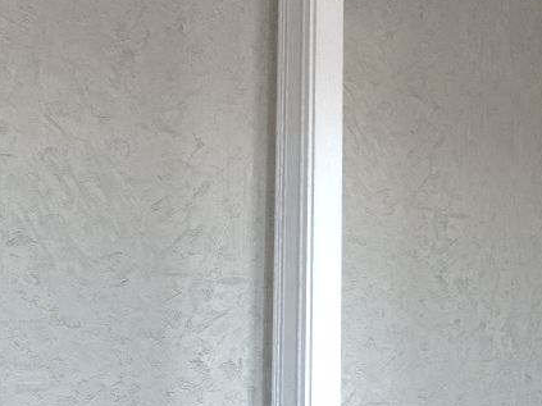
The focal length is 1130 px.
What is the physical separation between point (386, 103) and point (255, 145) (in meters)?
0.94

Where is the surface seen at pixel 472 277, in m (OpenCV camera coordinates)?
(1.07, 0.40, 6.01)

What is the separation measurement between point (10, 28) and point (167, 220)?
3.22ft

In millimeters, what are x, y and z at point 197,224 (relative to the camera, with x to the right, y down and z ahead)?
(-298, 88, 4752)

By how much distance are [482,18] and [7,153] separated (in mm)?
3118

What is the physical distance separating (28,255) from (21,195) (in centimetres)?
22

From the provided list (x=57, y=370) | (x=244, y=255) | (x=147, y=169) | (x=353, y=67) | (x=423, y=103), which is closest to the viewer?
(x=57, y=370)

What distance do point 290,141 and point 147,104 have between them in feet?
2.19

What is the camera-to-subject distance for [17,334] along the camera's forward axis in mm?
4149

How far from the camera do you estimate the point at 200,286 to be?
474 centimetres

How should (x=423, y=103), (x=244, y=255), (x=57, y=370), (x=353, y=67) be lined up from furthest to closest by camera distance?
(x=423, y=103)
(x=353, y=67)
(x=244, y=255)
(x=57, y=370)

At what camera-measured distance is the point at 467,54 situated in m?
6.15

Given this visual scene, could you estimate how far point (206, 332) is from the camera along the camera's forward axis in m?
4.74

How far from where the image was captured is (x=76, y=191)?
4361 millimetres

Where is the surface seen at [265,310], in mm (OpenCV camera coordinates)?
(-19, 465, 4970)

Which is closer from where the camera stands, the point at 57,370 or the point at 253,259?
the point at 57,370

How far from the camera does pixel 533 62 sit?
21.7 feet

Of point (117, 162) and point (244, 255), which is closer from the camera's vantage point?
point (117, 162)

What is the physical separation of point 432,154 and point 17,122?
2413mm

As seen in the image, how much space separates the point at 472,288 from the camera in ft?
19.7

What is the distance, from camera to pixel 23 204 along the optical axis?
166 inches

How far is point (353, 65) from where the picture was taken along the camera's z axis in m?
5.49

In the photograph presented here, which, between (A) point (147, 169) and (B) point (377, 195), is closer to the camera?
(A) point (147, 169)
